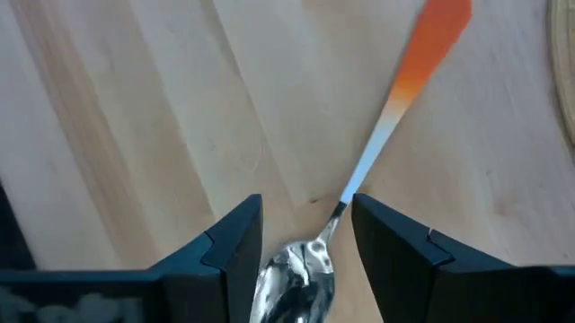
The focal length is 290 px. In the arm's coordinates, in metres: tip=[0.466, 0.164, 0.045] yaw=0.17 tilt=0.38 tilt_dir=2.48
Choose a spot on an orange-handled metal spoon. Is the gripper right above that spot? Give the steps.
Orange-handled metal spoon: at (374, 152)
Going straight down, the gripper lands at: (329, 188)
Error right in the picture ≈ 0.021 m
Error up in the picture ≈ 0.019 m
Picture right, in the arm's axes = (cos(yaw), sin(yaw)) = (cos(0.17), sin(0.17)) = (0.986, 0.169)
Picture up, in the arm's axes = (-sin(yaw), cos(yaw)) = (-0.169, 0.986)
Move = error right × picture right + error up × picture up = 0.021 × (0.986, 0.169) + 0.019 × (-0.169, 0.986) = (0.017, 0.022) m
Target = tip + move = (0.466, 0.164) + (0.017, 0.022) = (0.483, 0.186) m
Distance to move = √(0.017² + 0.022²) = 0.028 m
Lined up (within 0.02 m)? 0.028 ≥ 0.02, so no
